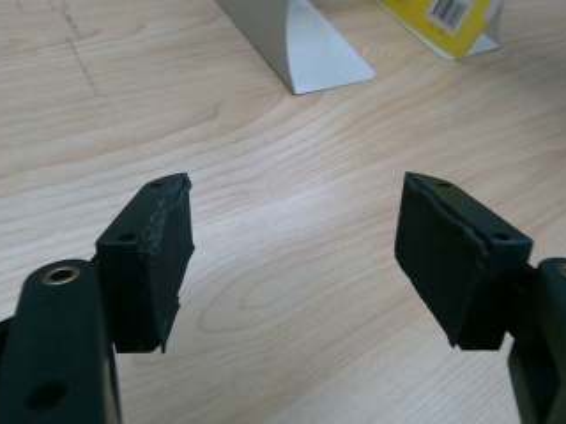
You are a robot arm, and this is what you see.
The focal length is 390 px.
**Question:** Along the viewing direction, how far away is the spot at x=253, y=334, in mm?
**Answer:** I'd say 173mm.

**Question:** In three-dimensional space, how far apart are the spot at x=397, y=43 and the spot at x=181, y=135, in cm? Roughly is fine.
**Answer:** It comes to 23cm.

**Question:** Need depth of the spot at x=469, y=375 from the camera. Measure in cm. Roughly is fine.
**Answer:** Looks like 19cm.

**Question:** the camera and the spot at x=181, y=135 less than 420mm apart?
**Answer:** yes

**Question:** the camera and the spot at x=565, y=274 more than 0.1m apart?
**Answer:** no

